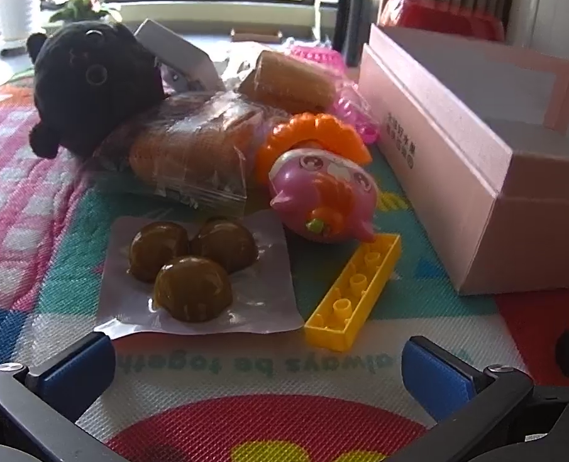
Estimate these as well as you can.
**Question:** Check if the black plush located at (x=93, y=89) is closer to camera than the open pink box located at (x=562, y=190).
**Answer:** no

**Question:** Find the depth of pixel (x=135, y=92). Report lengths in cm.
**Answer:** I'd estimate 21.1 centimetres.

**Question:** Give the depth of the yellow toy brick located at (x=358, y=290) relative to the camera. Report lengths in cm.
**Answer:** Its depth is about 17.1 centimetres.

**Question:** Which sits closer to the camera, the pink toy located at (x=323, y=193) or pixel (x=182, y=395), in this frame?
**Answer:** Pixel (x=182, y=395) is closest.

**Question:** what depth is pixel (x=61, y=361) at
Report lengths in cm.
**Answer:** About 10.2 centimetres.

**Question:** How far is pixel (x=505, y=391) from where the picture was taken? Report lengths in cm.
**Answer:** Roughly 8.5 centimetres.

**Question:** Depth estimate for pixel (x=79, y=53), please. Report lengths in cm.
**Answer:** I'd say 18.9 centimetres.

